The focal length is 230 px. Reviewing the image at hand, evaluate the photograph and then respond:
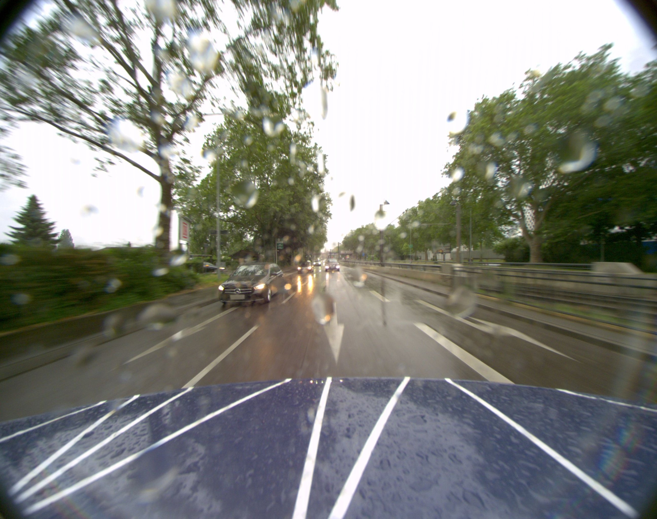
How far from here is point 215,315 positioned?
7449 mm

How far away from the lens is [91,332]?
6831 millimetres

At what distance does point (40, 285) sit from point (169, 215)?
5.88 meters

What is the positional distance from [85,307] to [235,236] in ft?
122

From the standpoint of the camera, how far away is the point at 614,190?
24.5m

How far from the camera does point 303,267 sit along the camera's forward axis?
2747cm

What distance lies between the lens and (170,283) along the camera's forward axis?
1067 cm

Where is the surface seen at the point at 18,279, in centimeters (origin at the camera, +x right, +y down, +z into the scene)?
(-766, 42, 568)

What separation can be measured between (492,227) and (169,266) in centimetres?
4754

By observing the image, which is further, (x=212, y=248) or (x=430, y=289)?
(x=212, y=248)

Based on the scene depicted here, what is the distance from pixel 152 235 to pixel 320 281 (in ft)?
34.5

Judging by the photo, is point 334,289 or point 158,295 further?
point 334,289

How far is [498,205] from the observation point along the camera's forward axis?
38.6 metres

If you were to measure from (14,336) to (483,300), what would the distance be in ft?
42.7

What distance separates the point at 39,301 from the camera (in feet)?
19.6

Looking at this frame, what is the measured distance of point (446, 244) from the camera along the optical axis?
1965 inches

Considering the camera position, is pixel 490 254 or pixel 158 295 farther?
pixel 490 254

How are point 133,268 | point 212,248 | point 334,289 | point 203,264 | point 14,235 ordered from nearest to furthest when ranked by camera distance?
1. point 133,268
2. point 334,289
3. point 203,264
4. point 14,235
5. point 212,248

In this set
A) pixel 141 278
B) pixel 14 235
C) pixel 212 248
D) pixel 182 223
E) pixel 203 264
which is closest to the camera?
pixel 141 278

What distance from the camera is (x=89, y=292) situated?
6874 millimetres

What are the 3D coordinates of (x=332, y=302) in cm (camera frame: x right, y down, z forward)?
(10, 159, 903)

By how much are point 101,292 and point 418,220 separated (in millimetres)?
54154

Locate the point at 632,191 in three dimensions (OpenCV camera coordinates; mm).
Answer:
(27660, -6406, 21070)
